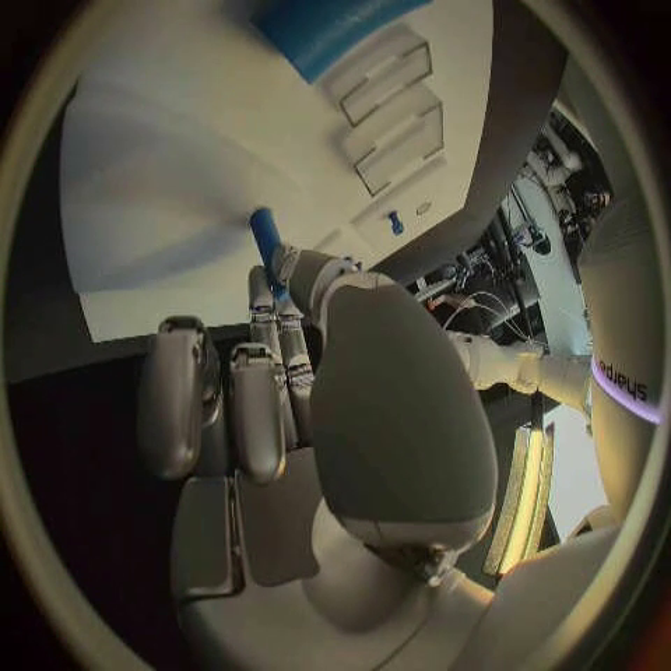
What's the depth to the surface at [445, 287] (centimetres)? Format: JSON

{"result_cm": 150.6}

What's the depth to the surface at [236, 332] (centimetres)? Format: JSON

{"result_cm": 35.6}

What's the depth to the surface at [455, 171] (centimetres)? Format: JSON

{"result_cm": 15.6}

